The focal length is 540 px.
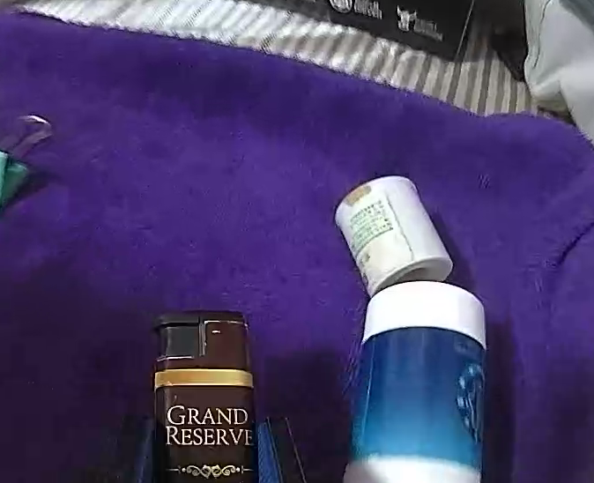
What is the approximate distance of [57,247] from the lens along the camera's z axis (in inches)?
7.10

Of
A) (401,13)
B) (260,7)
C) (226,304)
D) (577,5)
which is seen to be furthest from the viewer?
(260,7)

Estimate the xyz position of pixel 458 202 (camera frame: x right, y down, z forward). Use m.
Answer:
(0.060, -0.015, 0.195)

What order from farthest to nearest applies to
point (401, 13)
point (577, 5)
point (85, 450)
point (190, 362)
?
point (401, 13)
point (577, 5)
point (85, 450)
point (190, 362)

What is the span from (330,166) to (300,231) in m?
0.03

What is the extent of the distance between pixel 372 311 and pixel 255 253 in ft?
0.17

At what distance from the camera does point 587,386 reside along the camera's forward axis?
0.14 metres

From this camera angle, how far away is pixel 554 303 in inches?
6.26

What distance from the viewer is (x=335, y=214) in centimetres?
19.6

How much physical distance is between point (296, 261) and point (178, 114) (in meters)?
0.08

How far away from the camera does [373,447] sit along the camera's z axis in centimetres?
12.3

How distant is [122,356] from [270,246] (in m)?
0.06

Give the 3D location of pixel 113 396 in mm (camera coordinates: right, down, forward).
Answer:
(-55, 47, 152)

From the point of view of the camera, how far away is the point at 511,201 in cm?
18.7

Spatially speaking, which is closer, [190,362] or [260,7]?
[190,362]

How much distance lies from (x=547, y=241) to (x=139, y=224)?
5.64 inches

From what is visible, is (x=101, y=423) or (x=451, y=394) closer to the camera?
(x=451, y=394)

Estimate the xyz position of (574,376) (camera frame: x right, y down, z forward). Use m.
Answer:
(0.082, 0.036, 0.139)

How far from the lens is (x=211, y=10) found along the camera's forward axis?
28.2 centimetres

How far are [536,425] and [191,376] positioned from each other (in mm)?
99

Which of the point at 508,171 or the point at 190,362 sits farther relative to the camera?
the point at 508,171

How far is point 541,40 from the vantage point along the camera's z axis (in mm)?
230

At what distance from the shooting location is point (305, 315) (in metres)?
0.17
